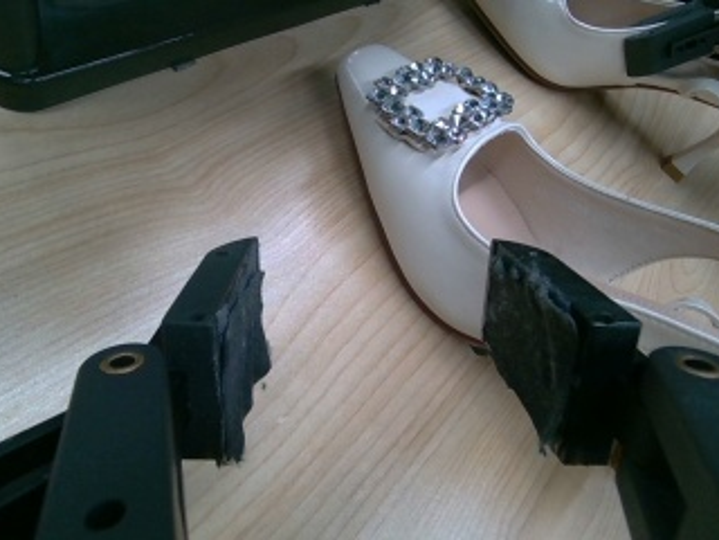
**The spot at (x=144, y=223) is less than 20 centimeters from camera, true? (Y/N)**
Y

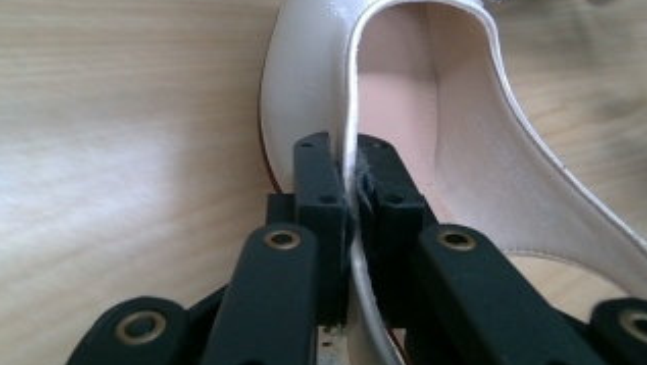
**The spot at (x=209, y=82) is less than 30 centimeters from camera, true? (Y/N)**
Y

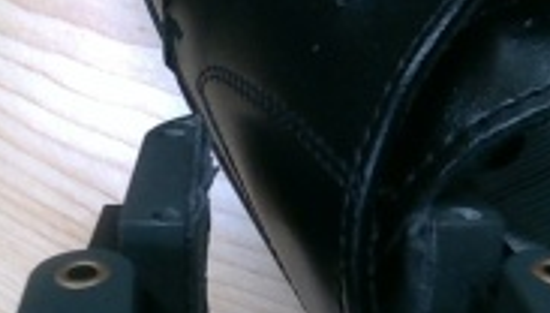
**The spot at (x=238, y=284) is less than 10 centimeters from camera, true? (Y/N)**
N

